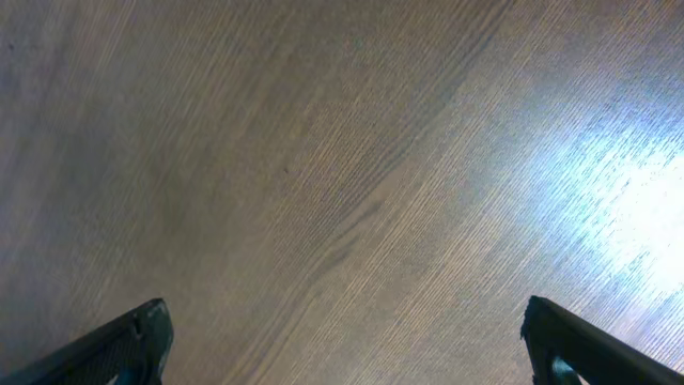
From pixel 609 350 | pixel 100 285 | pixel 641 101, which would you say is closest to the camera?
pixel 609 350

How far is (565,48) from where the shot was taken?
26.4 cm

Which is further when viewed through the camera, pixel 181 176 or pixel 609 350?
pixel 181 176

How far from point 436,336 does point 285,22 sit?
0.298 metres

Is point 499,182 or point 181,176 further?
point 181,176

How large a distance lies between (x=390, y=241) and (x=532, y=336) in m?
0.213

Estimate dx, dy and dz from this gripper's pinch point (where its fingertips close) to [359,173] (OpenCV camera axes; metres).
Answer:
(0.018, -0.050, 0.200)

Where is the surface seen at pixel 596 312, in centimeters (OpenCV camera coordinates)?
(21.5, 10.1, 28.5)

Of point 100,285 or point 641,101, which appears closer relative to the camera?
point 641,101

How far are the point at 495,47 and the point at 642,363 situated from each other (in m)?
0.262

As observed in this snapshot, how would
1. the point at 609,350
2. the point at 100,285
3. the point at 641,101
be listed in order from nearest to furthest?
the point at 609,350, the point at 641,101, the point at 100,285

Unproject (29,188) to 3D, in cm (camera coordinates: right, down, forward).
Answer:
(-30.4, -0.2, 33.7)

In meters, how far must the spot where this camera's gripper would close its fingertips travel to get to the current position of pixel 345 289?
0.221

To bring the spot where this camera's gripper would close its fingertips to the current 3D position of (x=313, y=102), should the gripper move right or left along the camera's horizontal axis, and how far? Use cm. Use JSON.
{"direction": "left", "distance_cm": 2.1}

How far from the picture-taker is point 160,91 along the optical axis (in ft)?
1.011

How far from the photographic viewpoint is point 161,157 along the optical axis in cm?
31.6

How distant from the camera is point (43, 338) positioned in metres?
0.356

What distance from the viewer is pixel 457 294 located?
298 millimetres

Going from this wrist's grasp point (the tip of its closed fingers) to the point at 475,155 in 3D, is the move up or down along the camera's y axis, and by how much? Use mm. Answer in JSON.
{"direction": "up", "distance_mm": 64}

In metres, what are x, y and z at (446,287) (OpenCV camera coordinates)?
(0.092, 0.083, 0.298)

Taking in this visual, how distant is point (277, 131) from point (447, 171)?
147 mm

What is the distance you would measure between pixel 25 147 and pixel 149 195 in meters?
0.135

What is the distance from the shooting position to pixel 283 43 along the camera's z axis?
0.290 metres

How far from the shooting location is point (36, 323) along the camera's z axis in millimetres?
355

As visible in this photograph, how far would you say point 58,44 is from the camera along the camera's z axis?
1.033 feet

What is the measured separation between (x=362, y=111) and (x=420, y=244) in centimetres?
12.2

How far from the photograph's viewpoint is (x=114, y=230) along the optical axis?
330 millimetres
